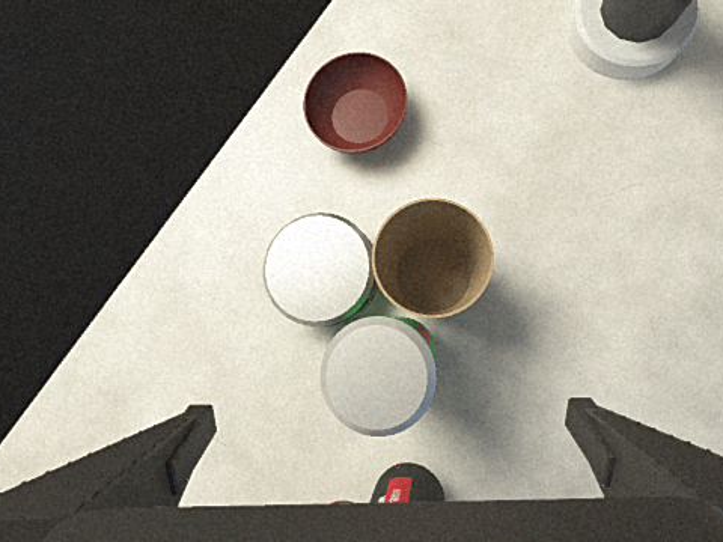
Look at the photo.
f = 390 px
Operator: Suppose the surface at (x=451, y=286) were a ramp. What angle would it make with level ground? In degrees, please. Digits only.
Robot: 0
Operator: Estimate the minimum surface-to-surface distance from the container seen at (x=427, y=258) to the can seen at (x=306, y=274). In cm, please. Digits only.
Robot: 0.9
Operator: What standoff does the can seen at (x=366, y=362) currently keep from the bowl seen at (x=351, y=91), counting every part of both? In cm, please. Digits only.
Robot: 12.9
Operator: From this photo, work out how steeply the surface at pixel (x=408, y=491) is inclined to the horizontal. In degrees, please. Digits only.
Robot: 90
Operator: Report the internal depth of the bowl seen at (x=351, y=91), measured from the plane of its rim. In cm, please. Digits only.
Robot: 2.3
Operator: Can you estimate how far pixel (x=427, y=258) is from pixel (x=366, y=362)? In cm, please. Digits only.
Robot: 15.0
